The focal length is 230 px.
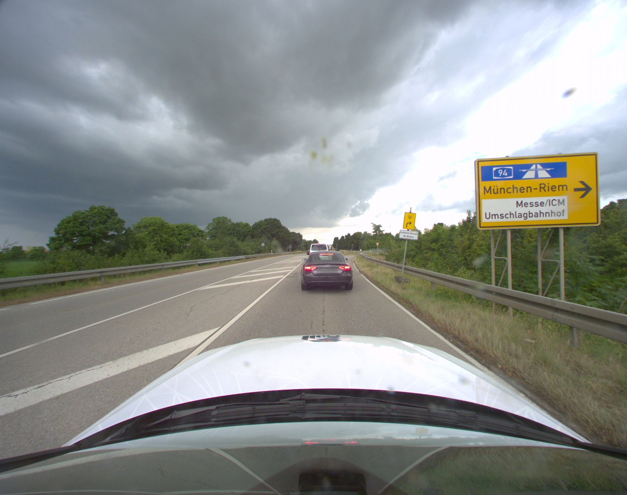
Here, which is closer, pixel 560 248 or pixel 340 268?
pixel 340 268

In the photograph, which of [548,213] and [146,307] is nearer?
[548,213]

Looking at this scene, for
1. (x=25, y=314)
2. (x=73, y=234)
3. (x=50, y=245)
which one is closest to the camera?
(x=25, y=314)

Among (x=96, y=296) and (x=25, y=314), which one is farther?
(x=96, y=296)

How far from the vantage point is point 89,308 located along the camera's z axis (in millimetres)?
6094

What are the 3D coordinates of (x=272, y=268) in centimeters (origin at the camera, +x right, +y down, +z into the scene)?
(-347, 170, 1813)

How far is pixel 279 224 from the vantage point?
79.0 m

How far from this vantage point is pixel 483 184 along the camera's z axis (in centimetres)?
502

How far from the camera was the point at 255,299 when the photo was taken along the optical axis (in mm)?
6859

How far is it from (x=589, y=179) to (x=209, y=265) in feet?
71.3

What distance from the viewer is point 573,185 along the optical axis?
192 inches

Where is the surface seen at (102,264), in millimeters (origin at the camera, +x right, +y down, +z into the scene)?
(-12524, 1039, 13666)

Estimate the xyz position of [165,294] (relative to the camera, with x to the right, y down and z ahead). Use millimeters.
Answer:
(-5168, 1621, 7972)

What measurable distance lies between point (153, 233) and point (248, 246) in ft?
67.2

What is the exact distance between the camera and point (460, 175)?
5185 mm

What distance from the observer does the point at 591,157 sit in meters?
4.87

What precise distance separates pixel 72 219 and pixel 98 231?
10.5ft

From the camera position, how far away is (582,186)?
193 inches

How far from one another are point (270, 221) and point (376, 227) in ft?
117

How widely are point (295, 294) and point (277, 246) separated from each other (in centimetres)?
5682

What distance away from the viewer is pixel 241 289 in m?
8.80

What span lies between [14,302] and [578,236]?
23706 millimetres

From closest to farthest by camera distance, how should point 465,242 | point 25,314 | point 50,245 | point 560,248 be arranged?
point 25,314
point 560,248
point 465,242
point 50,245
